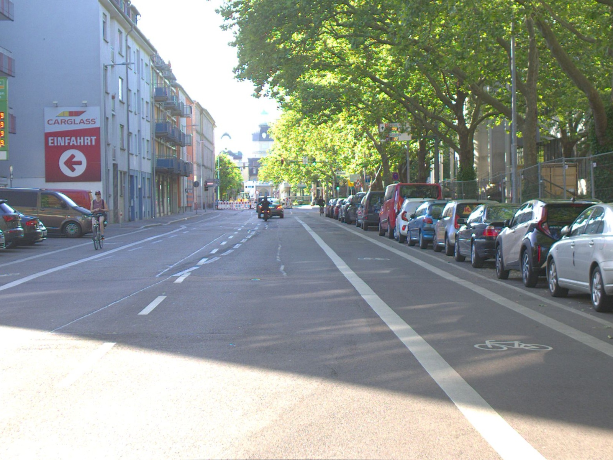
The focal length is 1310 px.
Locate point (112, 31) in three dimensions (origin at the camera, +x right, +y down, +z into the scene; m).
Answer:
(-10.52, -10.68, 70.79)

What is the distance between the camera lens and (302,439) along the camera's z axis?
8503 mm

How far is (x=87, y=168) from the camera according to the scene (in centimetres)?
7088

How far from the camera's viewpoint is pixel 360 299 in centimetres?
1944

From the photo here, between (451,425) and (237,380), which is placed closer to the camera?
(451,425)

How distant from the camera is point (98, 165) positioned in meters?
70.8

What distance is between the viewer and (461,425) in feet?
29.8

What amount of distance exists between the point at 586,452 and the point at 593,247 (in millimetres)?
10511

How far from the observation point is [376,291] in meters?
21.1

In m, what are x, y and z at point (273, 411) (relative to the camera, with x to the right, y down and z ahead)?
(-0.24, 1.31, 9.55)

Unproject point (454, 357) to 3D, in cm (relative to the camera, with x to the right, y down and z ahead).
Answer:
(142, 121, 1261)

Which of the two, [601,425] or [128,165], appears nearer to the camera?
[601,425]

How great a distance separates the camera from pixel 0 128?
174 feet

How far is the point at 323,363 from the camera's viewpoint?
12.2m

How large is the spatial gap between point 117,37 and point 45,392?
65.0 metres

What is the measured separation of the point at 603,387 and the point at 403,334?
421cm

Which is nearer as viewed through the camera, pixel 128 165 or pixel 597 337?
pixel 597 337

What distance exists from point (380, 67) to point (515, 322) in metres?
38.7

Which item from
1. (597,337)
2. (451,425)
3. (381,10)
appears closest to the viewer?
(451,425)

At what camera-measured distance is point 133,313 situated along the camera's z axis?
17060 millimetres

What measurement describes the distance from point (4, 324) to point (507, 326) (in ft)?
20.0

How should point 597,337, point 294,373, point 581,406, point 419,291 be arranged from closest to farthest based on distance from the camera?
point 581,406 < point 294,373 < point 597,337 < point 419,291

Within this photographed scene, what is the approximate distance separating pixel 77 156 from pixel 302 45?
21275 millimetres
